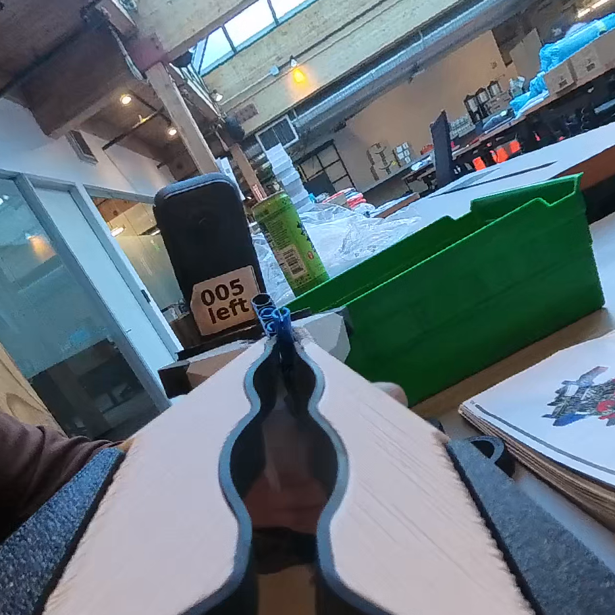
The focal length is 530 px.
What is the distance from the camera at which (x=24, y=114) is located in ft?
17.21

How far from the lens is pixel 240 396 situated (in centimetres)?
10.8

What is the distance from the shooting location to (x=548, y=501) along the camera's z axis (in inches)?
9.65

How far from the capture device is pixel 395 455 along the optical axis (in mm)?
91

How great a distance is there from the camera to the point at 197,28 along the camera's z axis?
5.30m

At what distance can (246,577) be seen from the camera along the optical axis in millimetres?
66

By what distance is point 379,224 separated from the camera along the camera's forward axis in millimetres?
894

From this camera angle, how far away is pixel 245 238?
0.29 m

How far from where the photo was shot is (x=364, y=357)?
1.358ft
